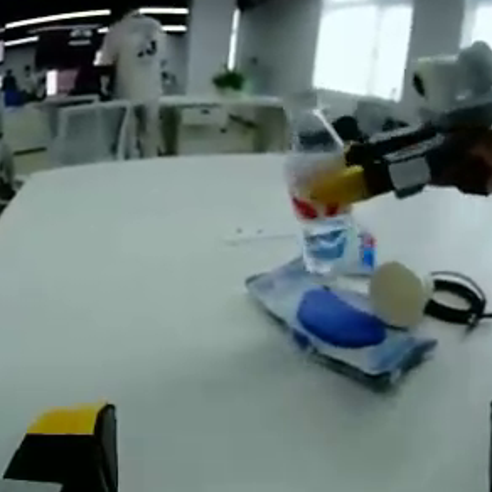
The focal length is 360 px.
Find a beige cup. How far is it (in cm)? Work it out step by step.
Position in the image: (400, 294)
Edge pixels: (387, 322), (408, 268)
Size in the image = √((408 − 387)² + (322 − 268)²) = 58 px
True size ≈ 6.8 cm
Depth = focal length × true size / size in the image = 360 × 6.8 / 58 = 42.2 cm
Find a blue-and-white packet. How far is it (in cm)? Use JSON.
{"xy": [381, 358], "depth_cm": 34.5}
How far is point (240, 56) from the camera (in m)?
5.907
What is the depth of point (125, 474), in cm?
21.4
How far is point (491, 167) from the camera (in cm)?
27.1
